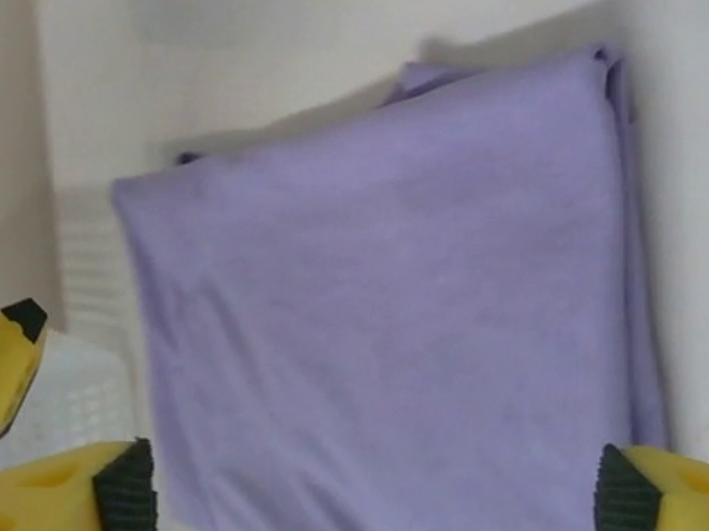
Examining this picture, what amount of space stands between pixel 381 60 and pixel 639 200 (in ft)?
0.42

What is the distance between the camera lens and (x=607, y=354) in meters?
0.23

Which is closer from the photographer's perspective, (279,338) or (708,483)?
(708,483)

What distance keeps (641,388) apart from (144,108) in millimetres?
368

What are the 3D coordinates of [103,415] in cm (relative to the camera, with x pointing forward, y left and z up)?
(50.9, 17.8, -10.6)

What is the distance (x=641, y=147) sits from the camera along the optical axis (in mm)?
210

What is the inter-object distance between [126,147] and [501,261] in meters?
0.34

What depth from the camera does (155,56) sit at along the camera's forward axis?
0.45 meters

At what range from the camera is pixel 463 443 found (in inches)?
10.96

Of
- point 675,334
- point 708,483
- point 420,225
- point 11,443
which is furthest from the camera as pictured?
point 11,443

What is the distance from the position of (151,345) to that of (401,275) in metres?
0.22

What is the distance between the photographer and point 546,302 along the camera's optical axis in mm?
242

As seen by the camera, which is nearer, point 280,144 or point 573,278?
point 573,278

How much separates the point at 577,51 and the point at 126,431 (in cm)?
43.4

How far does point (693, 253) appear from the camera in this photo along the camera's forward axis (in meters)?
0.20

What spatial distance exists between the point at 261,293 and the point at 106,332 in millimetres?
244

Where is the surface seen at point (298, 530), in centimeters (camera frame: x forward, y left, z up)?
(35.8, 2.8, -13.1)

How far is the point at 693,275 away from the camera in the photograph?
20.3 cm

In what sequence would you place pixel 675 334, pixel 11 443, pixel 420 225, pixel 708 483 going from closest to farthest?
1. pixel 708 483
2. pixel 675 334
3. pixel 420 225
4. pixel 11 443

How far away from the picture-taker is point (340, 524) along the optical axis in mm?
335

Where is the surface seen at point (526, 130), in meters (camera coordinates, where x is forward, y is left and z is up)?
(0.230, -0.057, 0.045)

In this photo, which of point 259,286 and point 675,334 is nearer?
point 675,334

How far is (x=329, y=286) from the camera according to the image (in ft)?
1.09
